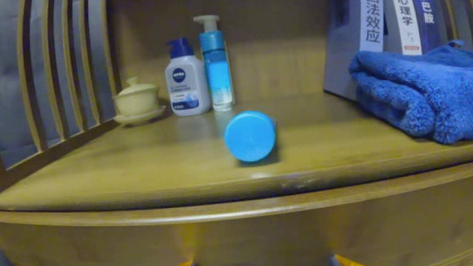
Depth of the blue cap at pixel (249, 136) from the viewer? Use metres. About 0.164 metres.
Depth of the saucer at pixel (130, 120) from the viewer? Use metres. About 0.386 metres.
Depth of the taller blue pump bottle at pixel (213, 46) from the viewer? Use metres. About 0.378 metres.
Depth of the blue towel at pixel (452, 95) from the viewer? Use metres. About 0.146 metres.
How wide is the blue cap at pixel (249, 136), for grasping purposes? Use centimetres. About 3.1 centimetres.
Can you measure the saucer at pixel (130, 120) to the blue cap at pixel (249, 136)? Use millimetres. About 308 millimetres.
